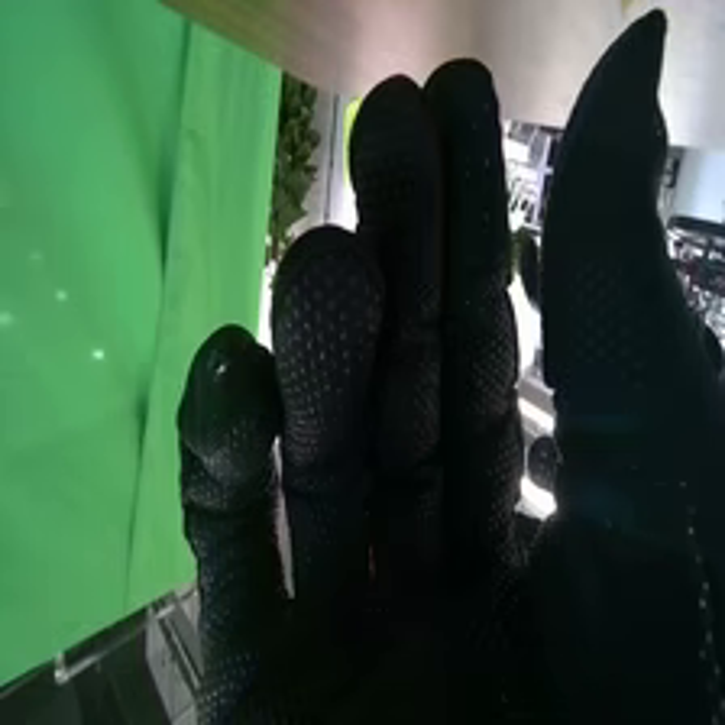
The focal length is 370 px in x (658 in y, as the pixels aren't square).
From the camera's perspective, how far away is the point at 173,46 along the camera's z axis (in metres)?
1.051

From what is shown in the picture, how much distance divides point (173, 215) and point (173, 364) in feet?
0.882

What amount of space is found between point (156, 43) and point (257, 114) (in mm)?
332

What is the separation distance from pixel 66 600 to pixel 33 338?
1.628 feet

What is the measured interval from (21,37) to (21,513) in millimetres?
699

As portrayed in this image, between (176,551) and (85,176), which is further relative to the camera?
(176,551)

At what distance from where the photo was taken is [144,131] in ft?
3.371

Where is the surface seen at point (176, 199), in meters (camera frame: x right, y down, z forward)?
(-0.578, -0.276, 1.109)

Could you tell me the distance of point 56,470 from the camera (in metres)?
1.040

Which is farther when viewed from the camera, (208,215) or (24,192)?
(208,215)

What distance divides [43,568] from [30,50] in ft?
2.634

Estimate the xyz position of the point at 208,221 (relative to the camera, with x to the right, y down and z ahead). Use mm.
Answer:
(-517, -256, 1199)

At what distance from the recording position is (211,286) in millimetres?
1238

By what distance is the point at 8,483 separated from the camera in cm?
97.5

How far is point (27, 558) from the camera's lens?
1038 millimetres

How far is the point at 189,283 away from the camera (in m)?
1.177

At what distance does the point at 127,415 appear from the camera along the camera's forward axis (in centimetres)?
113.6

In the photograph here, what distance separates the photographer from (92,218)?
971 mm

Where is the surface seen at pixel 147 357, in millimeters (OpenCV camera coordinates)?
(-687, -4, 1142)

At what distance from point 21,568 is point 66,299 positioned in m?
0.466
